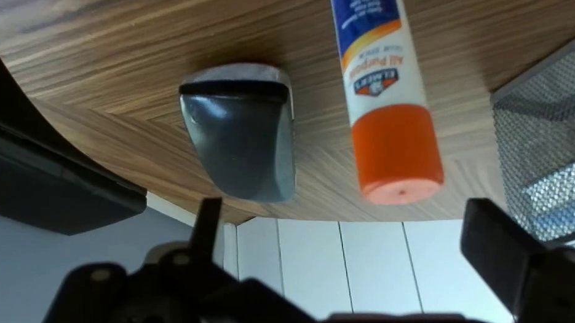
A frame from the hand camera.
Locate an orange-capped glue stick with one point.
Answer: (383, 63)
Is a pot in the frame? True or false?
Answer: False.
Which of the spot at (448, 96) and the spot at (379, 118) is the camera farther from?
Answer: The spot at (448, 96).
